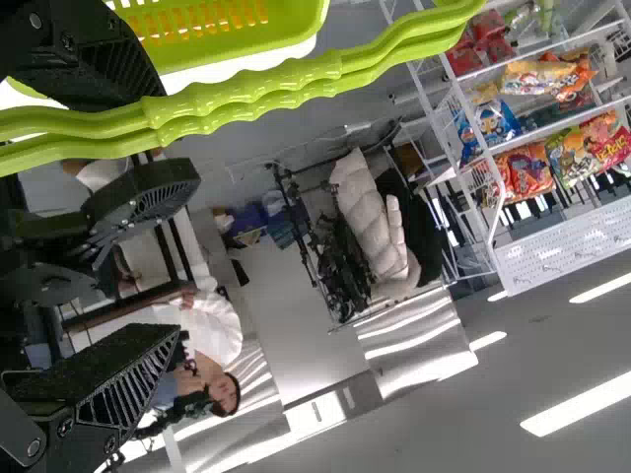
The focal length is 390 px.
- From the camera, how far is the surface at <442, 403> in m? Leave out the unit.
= 3.91
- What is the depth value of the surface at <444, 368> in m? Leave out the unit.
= 3.78
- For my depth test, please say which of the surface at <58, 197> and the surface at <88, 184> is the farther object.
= surface at <58, 197>
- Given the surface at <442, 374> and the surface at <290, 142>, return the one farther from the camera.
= surface at <442, 374>
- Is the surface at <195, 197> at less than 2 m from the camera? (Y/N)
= N
